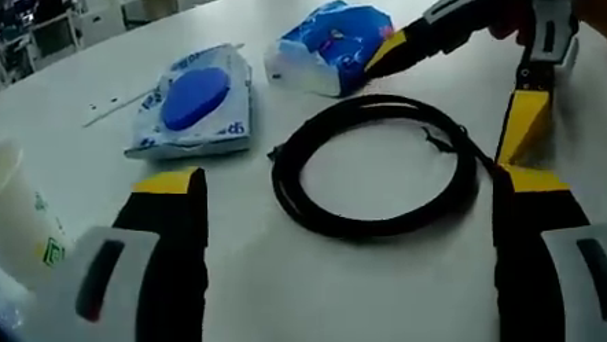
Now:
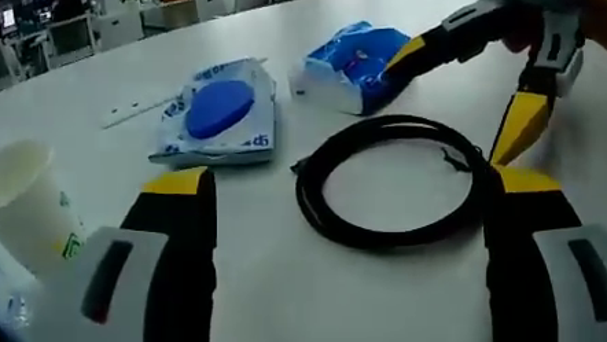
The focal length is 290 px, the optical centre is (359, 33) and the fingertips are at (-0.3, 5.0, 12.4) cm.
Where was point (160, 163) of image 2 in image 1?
[138, 158]
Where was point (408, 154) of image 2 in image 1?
[388, 135]
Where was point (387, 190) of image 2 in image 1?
[368, 174]
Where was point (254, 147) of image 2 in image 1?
[230, 135]
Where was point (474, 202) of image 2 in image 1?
[459, 185]
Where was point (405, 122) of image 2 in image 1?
[384, 102]
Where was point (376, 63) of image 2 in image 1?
[353, 43]
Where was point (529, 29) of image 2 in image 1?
[515, 15]
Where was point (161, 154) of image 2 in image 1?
[136, 148]
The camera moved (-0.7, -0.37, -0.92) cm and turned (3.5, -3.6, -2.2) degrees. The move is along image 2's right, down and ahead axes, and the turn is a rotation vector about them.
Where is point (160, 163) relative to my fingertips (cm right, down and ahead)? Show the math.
Same point in image 1: (138, 158)
Lens distortion: too large to triangulate
Estimated depth ≈ 17.4 cm
Right of the camera ≈ -15.9 cm
Down from the camera ≈ 10.3 cm
From the fingertips = (right, down, depth) - fingertips = (-15.9, 10.3, 17.4) - (-0.3, 5.0, 12.4) = (-15.6, 5.3, 5.0) cm
Would closing now pinch that exact spot? no
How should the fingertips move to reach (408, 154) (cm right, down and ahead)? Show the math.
Same point in image 1: (388, 135)
Lens distortion: small
With the camera's turn undone = (388, 135) rotated by (-3.5, 3.6, 2.2) degrees = (403, 158)
Shift in x = 403 - 408 = -5 px, too small to triangulate
Estimated depth ≈ 21.0 cm
Right of the camera ≈ 3.9 cm
Down from the camera ≈ 9.4 cm
From the fingertips = (right, down, depth) - fingertips = (3.9, 9.4, 21.0) - (-0.3, 5.0, 12.4) = (4.2, 4.4, 8.6) cm
Would closing now pinch that exact spot? no
